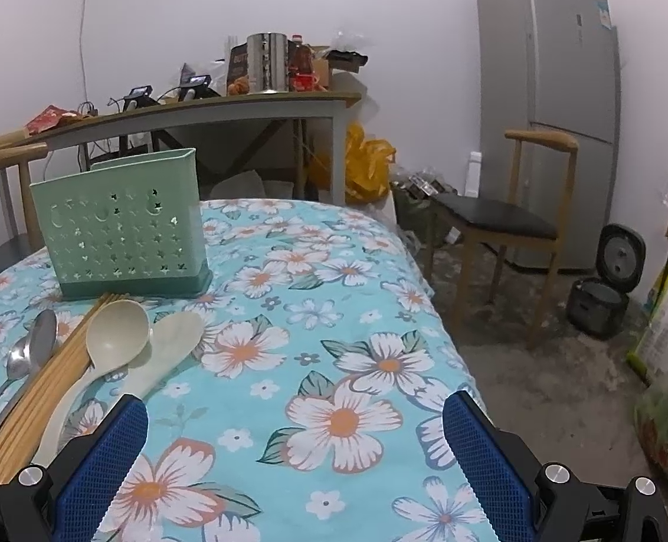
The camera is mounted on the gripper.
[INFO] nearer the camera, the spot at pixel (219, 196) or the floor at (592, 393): The floor at (592, 393)
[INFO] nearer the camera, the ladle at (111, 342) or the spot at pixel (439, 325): The ladle at (111, 342)
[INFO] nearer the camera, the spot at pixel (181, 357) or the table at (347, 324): The spot at pixel (181, 357)
